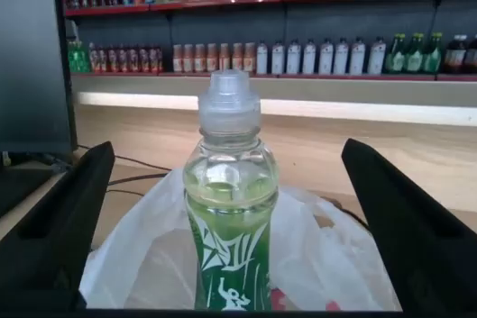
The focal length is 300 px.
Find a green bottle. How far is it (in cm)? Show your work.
Position in the image: (433, 52)
Endpoints: (430, 73), (435, 32)
Apparent size = sqrt((435 - 430)^2 + (73 - 32)^2) = 41 px
Physical size ≈ 19.0 cm
Distance from the camera = focal length * physical size / apparent size = 300 * 19.0 / 41 = 139.0 cm
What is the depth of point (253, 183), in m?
0.169
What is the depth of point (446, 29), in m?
1.433
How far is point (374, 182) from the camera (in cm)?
10.5
